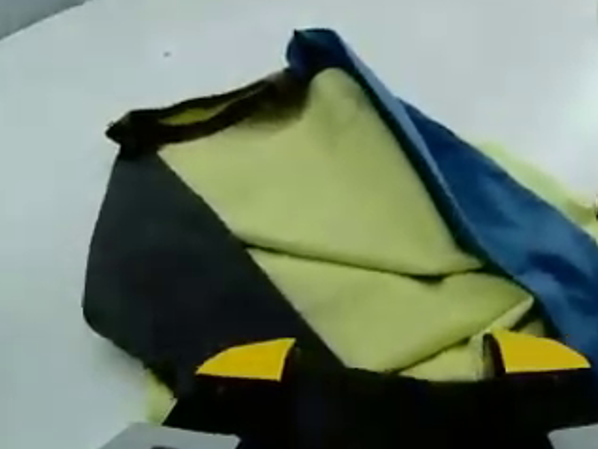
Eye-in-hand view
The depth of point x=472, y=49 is 426 millimeters.
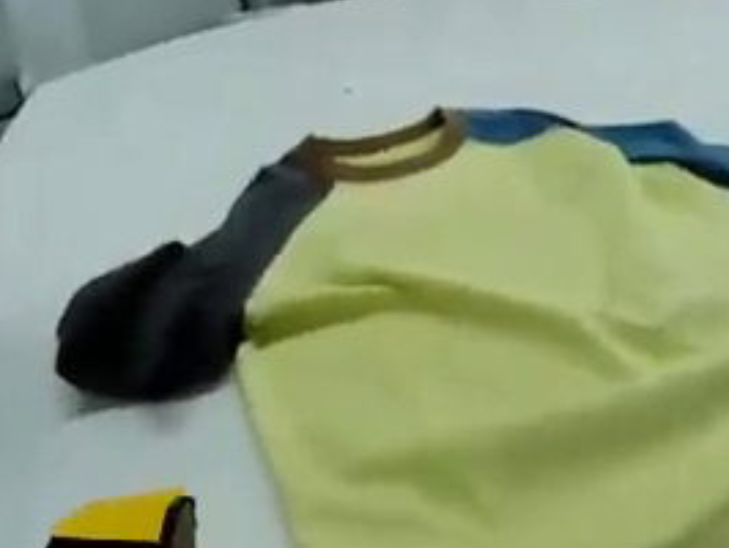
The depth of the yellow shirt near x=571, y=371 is 253 millimeters.
